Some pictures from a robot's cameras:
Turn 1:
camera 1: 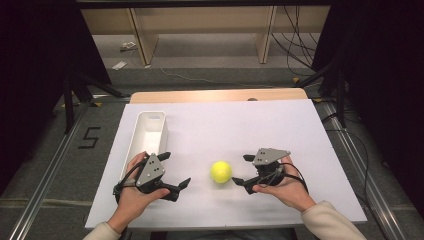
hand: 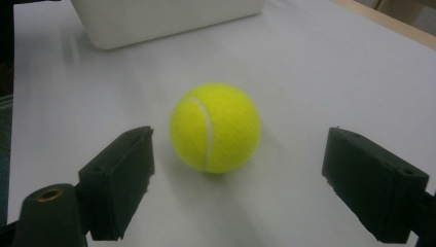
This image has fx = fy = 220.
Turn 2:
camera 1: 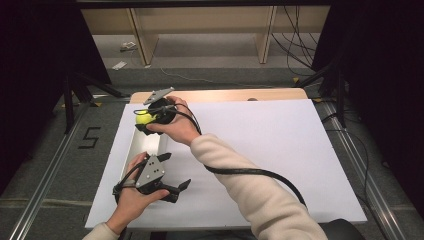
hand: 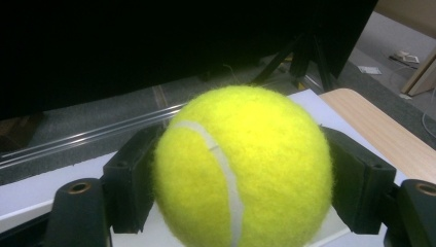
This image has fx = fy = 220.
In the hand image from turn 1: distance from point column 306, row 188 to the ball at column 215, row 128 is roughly 9 cm
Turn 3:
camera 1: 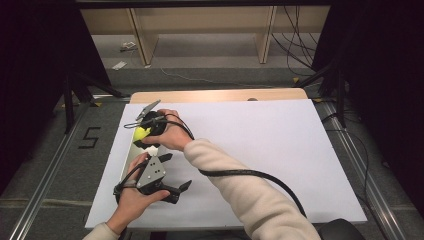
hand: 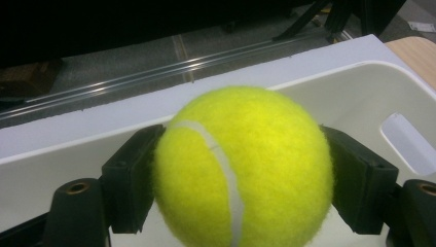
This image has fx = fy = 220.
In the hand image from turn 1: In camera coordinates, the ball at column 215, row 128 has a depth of 14 cm.
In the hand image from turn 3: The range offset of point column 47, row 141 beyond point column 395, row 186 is 15 cm.
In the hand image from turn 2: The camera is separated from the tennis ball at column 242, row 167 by 6 cm.
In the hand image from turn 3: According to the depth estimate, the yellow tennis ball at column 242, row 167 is 6 cm from the camera.
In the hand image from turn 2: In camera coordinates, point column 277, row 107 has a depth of 7 cm.
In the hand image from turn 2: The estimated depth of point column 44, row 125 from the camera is 119 cm.
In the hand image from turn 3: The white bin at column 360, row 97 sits 16 cm from the camera.
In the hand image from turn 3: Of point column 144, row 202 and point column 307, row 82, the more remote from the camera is point column 307, row 82.
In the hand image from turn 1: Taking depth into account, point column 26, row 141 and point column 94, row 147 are 6 cm apart.
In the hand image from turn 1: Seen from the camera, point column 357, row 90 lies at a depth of 25 cm.
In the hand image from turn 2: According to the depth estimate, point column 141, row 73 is 115 cm from the camera.
